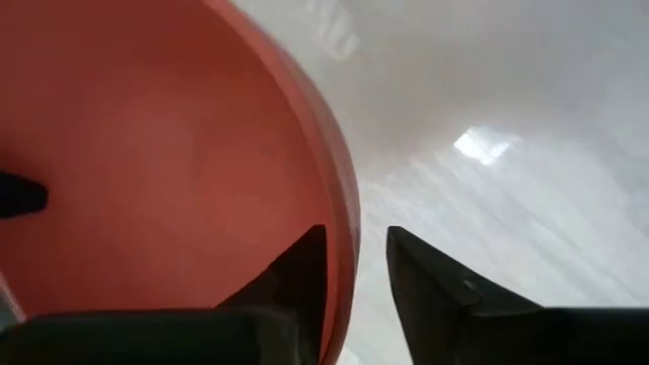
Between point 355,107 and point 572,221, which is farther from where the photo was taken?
point 355,107

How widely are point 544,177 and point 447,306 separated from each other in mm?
163

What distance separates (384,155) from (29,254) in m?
0.196

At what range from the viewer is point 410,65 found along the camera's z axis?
0.664 ft

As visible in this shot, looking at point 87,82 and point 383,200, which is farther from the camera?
point 383,200

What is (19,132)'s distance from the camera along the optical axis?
0.413 ft

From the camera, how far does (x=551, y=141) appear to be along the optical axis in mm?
180

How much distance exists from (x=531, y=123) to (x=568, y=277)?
9.9cm

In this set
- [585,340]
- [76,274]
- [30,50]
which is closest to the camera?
[585,340]

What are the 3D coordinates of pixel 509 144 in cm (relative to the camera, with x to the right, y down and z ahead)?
(10.7, -2.4, 19.1)

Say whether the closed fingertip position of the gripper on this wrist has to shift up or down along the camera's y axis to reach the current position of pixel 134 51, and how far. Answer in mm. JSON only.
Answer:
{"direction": "up", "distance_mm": 69}

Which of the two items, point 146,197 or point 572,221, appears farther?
point 572,221

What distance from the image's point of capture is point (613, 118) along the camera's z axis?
16.3cm

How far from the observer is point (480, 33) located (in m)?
0.179

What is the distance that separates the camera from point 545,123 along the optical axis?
178 mm

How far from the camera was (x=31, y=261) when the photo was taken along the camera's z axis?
0.132 m

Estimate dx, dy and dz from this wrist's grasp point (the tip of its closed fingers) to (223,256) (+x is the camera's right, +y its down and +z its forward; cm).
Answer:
(-5.4, 1.1, 2.9)

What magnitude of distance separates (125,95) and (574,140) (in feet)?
0.718

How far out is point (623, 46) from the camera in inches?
6.02

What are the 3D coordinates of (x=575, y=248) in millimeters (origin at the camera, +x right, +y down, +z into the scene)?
(147, 38, 193)

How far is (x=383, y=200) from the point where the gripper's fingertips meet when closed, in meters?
0.139

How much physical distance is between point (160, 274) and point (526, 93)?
20.5 cm

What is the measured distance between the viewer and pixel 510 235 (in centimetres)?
20.9

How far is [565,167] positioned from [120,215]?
0.228 metres

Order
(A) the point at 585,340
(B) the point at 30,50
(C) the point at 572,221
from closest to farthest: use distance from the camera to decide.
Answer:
(A) the point at 585,340 → (B) the point at 30,50 → (C) the point at 572,221

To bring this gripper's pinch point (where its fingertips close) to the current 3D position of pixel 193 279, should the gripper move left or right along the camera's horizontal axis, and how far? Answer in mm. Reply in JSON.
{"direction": "left", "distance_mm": 68}

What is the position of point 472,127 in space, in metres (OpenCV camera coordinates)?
(0.087, -0.035, 0.197)
